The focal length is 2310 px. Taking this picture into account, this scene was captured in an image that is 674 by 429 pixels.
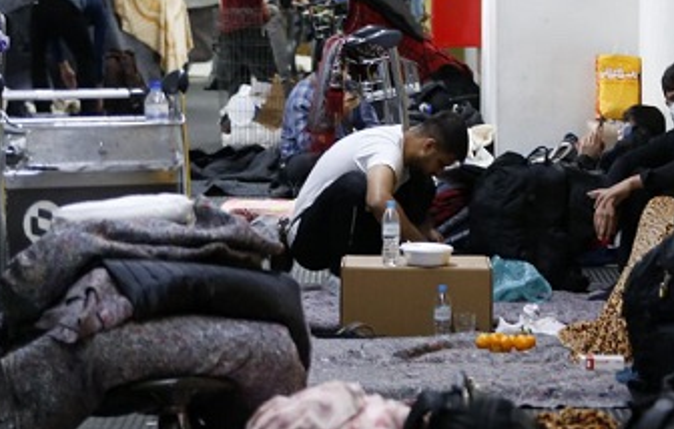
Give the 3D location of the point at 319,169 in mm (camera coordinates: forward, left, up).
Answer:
(9793, 72, 191)

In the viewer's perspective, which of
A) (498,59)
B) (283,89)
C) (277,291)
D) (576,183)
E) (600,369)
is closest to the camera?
(277,291)

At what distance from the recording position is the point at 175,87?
31.0 ft

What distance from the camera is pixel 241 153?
15660mm

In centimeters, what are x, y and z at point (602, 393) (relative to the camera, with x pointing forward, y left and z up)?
(758, -87, -59)

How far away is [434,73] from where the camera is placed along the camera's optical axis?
16159 millimetres

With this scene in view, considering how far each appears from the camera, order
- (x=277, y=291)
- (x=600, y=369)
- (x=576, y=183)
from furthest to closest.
1. (x=576, y=183)
2. (x=600, y=369)
3. (x=277, y=291)

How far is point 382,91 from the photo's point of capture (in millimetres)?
13239

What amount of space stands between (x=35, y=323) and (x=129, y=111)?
28.9ft

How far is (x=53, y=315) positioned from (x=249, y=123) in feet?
33.6

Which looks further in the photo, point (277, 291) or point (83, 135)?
point (83, 135)

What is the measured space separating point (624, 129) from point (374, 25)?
4.12 meters

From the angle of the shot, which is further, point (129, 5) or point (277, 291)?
point (129, 5)

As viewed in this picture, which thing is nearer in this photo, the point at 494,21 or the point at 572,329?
the point at 572,329

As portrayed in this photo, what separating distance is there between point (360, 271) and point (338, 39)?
4.88m

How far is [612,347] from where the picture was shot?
8.49 m

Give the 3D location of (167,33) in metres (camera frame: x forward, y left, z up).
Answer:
(17.17, 1.26, 1.35)

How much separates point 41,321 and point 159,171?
9.03 feet

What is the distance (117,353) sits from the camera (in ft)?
21.3

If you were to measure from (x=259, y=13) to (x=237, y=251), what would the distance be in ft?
35.0

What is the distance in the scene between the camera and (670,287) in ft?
25.1

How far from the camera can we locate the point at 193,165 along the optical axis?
1539 centimetres

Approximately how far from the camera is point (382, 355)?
8.34 meters
